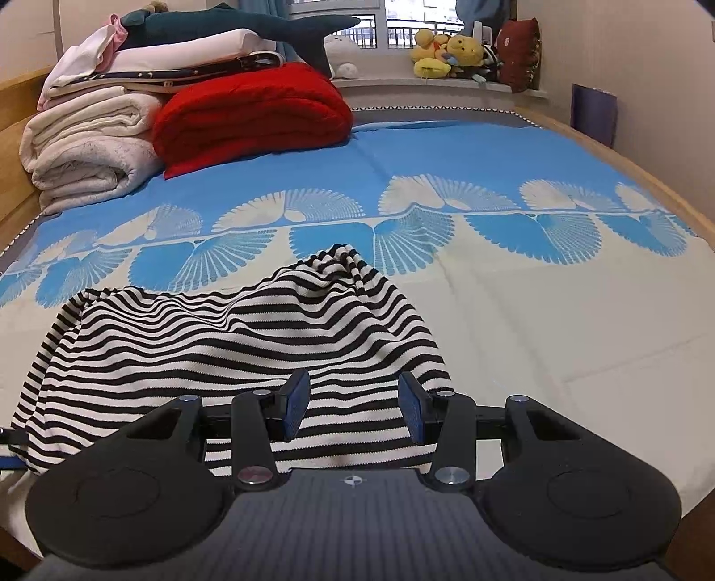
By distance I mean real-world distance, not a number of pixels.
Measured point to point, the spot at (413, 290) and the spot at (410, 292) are 0.006 m apart.
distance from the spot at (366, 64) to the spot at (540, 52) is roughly 0.842 m
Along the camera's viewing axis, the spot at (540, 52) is 1.009 m out.
